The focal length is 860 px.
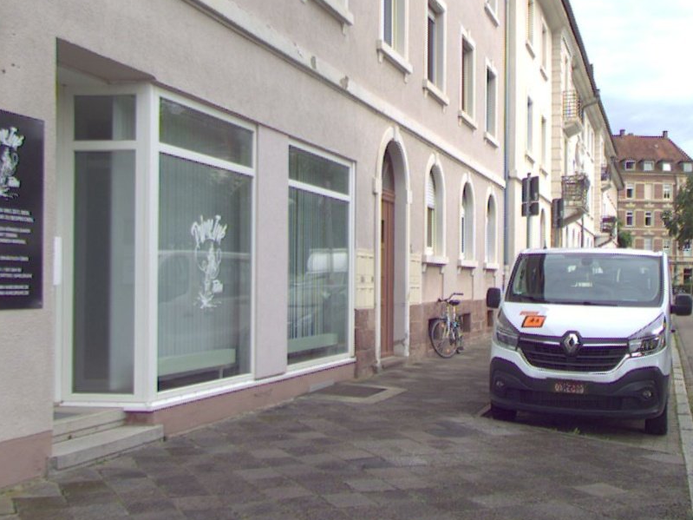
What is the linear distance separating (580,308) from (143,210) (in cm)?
453

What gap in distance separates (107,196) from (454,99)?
1131 cm

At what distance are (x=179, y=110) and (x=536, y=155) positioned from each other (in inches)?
770

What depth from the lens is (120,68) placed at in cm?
710

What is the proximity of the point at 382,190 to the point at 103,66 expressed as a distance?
699 centimetres

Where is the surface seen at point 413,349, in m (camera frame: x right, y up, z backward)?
(1.13, -1.46, -14.65)

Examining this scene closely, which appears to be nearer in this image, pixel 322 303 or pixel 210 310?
pixel 210 310

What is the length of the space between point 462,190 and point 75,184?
11086 mm

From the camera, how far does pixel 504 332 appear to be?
28.9 feet

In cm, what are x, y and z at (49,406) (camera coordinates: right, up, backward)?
(-206, -98, -598)

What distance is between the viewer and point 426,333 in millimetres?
15382

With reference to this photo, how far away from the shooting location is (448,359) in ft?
48.2

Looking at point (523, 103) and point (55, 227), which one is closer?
point (55, 227)

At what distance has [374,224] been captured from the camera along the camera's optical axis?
1276cm

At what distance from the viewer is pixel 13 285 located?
5.69 m

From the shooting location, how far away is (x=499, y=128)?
22.3 meters

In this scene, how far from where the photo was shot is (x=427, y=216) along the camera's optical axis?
50.6ft

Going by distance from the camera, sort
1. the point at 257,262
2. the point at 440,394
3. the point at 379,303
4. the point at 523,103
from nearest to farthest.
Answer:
the point at 257,262 → the point at 440,394 → the point at 379,303 → the point at 523,103

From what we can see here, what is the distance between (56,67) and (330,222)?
564 cm

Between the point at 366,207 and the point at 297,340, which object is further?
the point at 366,207

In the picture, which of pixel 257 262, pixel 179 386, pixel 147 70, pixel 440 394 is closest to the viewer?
pixel 147 70

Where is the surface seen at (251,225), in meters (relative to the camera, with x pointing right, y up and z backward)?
(-1.00, 0.35, -9.16)

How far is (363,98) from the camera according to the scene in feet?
39.8
